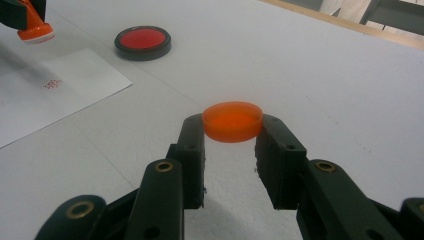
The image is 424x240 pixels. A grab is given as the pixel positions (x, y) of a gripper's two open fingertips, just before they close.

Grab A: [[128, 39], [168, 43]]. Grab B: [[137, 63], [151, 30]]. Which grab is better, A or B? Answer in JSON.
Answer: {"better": "B", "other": "too_narrow"}

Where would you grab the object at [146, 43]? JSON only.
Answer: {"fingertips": [[106, 49], [178, 41]]}

